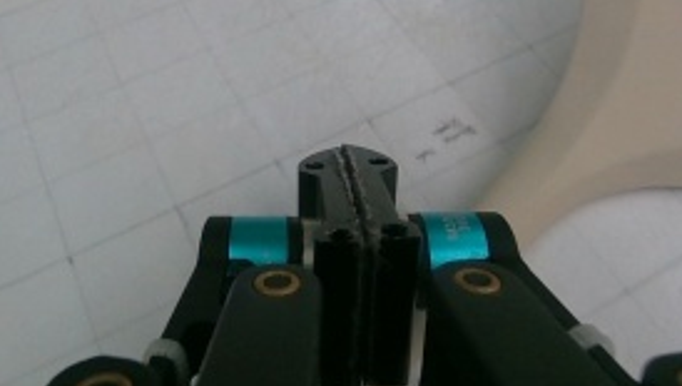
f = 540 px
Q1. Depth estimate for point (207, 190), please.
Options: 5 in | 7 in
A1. 5 in

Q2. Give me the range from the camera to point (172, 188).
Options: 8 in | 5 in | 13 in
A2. 5 in

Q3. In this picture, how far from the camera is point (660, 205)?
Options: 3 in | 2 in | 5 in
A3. 5 in

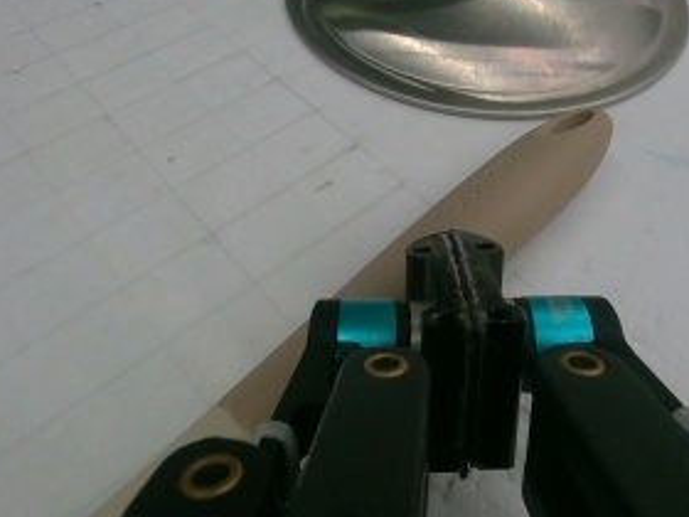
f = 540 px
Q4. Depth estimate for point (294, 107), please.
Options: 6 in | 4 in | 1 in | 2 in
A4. 6 in

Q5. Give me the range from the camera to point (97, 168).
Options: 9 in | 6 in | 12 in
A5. 6 in

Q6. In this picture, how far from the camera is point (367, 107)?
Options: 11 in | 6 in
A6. 6 in

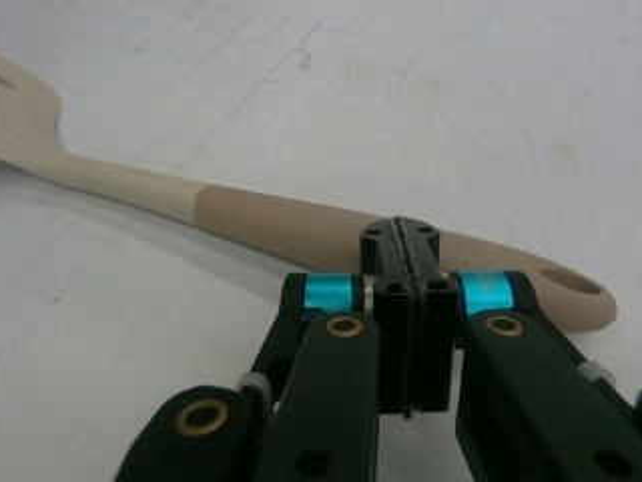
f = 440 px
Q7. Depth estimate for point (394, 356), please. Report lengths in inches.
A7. 3 in

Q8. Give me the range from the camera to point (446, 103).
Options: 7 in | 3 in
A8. 7 in

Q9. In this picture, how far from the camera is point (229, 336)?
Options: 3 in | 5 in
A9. 5 in

